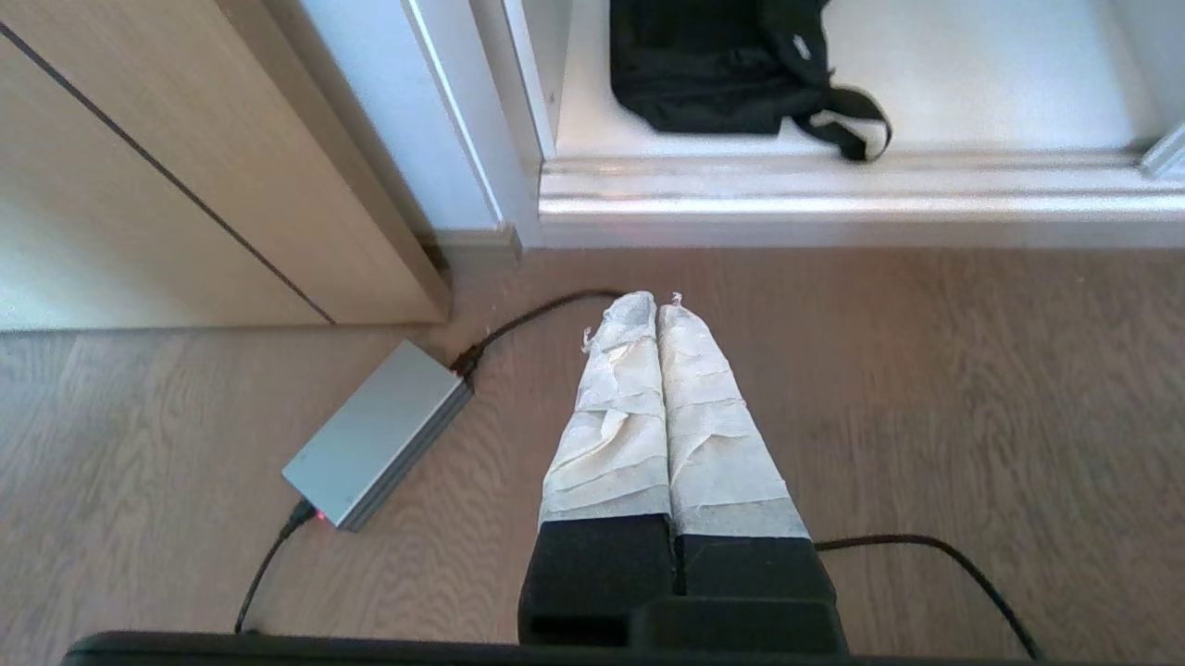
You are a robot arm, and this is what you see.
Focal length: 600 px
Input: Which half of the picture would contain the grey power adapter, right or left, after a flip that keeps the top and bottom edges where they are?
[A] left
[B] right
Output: B
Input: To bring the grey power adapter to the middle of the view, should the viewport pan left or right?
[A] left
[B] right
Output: A
